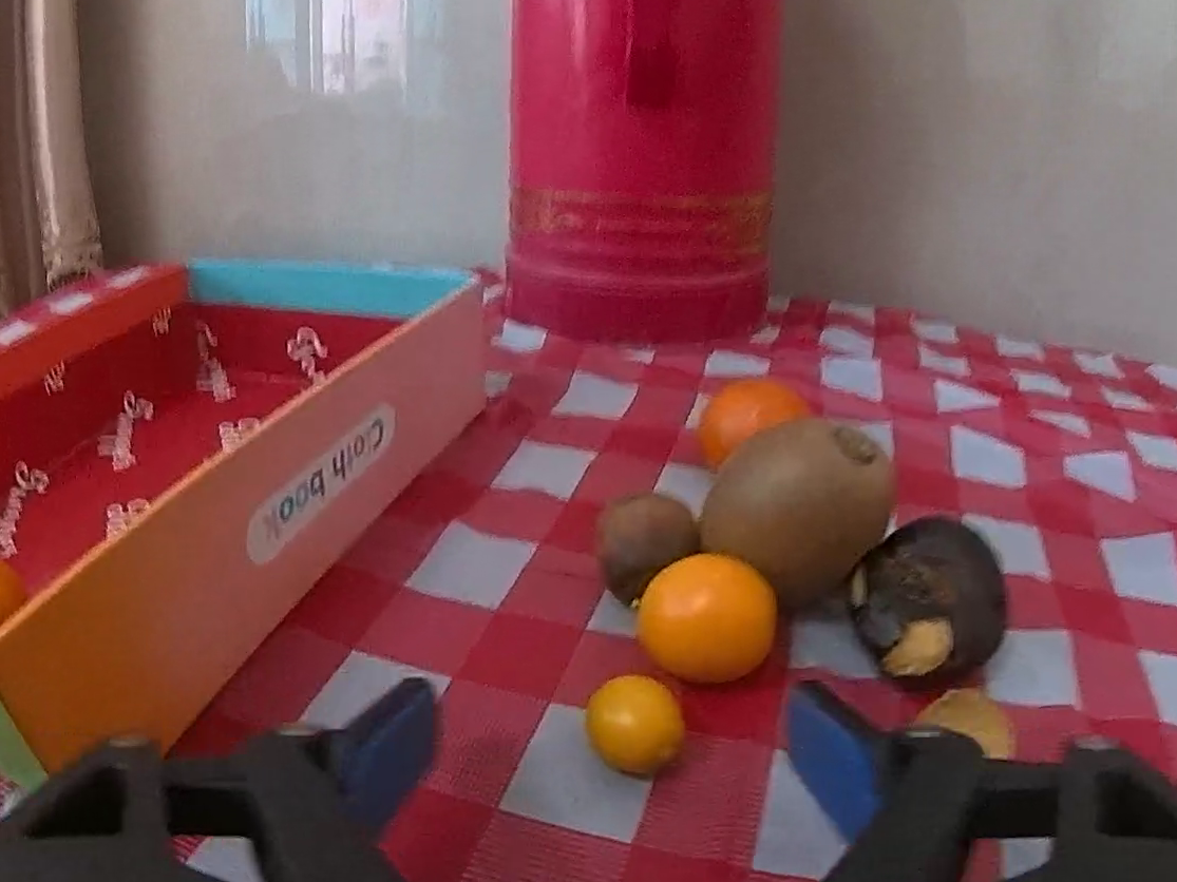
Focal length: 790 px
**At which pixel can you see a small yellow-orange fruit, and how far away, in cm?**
column 634, row 724, 15.8 cm

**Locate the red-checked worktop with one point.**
column 1164, row 595

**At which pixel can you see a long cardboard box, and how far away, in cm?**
column 138, row 532, 14.0 cm

